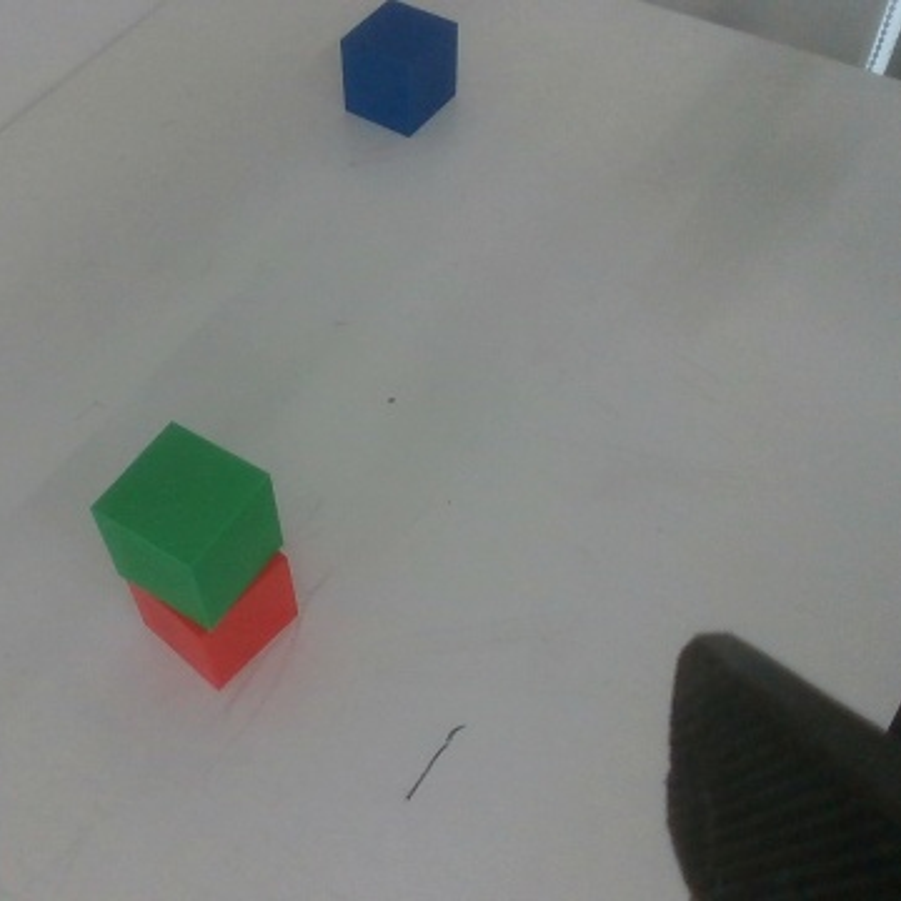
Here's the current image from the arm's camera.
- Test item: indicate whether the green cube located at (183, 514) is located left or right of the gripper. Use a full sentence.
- From the hand's current position, the green cube located at (183, 514) is to the left.
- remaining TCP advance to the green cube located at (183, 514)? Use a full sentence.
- In the pointing direction, the distance still to close between the jaws and the green cube located at (183, 514) is 0.285 m.
